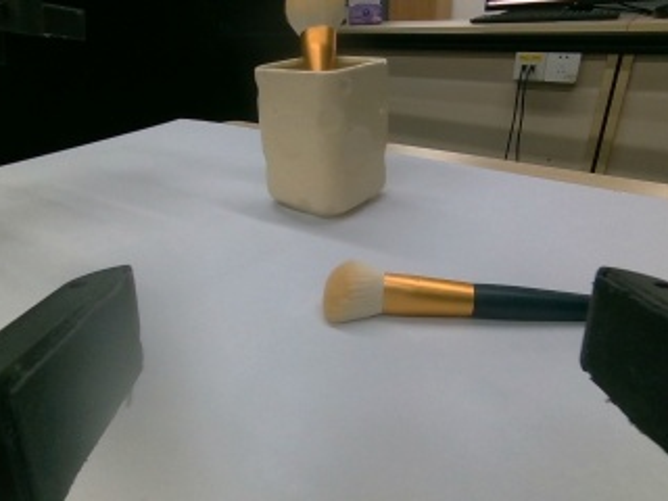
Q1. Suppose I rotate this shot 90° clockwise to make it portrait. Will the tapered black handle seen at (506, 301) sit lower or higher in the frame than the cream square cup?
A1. lower

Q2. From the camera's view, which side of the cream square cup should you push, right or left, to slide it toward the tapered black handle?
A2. left

